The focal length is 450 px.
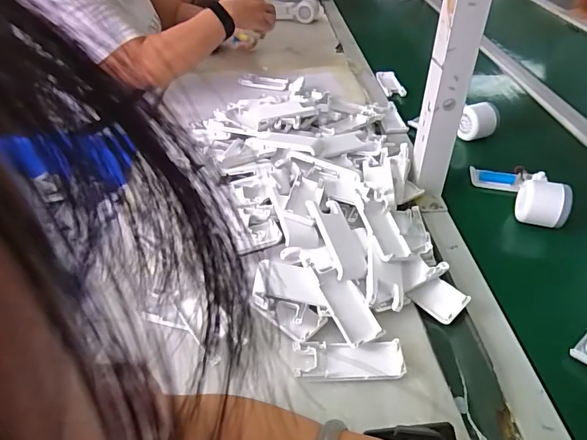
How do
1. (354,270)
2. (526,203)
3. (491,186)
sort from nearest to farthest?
(354,270) → (526,203) → (491,186)

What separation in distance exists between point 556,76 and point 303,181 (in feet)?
4.81

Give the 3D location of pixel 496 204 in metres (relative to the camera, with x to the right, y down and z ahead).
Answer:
(0.301, -0.023, 0.662)

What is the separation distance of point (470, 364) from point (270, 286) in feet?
0.69

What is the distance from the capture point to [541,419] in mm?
400

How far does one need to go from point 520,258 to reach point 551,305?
77mm

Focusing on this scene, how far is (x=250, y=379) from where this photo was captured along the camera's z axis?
42.1cm

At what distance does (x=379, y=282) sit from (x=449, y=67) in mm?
270

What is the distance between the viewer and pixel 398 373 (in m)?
0.42

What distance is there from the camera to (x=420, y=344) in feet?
1.49

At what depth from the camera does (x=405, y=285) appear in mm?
491

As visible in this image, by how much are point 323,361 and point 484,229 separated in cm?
35.1

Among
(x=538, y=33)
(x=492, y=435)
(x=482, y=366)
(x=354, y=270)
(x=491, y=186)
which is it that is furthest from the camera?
(x=538, y=33)

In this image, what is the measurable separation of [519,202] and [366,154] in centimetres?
21.7

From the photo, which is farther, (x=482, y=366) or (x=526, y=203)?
(x=526, y=203)

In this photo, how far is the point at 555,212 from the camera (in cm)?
58.1

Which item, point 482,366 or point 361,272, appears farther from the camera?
point 361,272

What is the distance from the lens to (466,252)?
0.56 meters

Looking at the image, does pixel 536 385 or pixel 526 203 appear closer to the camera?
pixel 536 385

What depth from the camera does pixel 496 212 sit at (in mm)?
656

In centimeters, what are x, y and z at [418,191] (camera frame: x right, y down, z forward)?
(17.2, -3.9, 61.2)

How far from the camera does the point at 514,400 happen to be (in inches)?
16.34

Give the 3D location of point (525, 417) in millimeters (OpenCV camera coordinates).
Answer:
(209, 179, 403)
